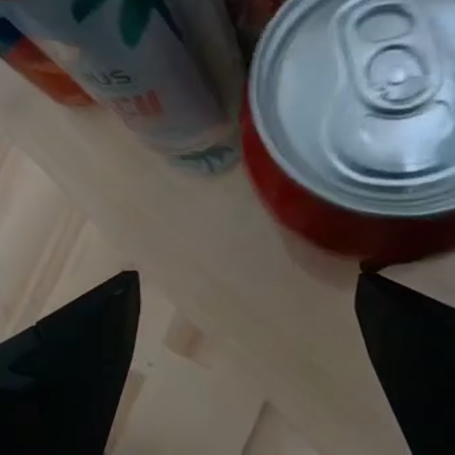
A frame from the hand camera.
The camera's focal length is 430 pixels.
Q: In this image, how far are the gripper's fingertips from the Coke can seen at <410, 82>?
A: 6.1 cm.
